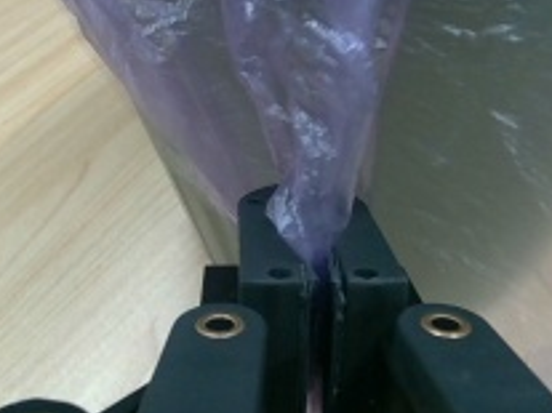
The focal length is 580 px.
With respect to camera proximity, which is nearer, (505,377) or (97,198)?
(505,377)

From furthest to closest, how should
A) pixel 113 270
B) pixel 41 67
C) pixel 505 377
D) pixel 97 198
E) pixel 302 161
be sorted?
pixel 41 67
pixel 97 198
pixel 113 270
pixel 302 161
pixel 505 377

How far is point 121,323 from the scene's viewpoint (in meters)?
0.235

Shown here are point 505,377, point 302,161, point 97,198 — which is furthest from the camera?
point 97,198

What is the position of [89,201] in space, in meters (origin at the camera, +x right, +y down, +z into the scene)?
(-0.093, -0.002, 0.283)

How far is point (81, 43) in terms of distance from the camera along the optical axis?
377 mm

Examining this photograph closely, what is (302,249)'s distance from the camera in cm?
9.3

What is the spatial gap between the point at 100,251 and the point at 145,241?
0.070 ft

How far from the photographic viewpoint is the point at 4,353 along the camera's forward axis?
0.231 metres

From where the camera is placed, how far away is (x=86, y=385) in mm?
219

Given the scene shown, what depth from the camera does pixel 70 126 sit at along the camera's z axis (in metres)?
0.322

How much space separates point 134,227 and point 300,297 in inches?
7.86

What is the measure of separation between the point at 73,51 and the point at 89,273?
0.596 feet

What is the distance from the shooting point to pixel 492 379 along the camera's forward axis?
2.54 inches

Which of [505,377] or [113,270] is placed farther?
[113,270]

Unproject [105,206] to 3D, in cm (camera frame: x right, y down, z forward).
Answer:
(-8.4, 0.0, 28.0)

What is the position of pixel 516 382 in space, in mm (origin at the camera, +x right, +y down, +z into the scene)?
(26, 19, 64)

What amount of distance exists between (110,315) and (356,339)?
0.178m

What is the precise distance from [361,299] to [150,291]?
7.01 inches

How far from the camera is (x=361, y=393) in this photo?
3.30 inches

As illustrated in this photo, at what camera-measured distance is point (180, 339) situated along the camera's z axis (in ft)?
0.229

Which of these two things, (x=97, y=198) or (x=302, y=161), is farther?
(x=97, y=198)
